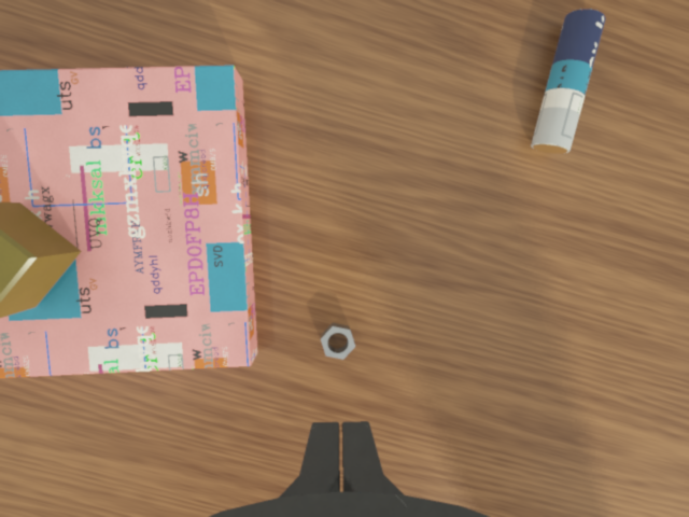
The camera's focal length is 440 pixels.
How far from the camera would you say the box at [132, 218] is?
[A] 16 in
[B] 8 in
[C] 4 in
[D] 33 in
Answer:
B
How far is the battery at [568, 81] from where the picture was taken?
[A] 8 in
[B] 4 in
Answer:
A
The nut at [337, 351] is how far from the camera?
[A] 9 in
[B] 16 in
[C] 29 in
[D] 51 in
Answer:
A
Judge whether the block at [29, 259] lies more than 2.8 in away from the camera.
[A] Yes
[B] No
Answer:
A
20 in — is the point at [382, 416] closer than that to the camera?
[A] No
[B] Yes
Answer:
B
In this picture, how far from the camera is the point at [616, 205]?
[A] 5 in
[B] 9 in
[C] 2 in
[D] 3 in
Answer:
B
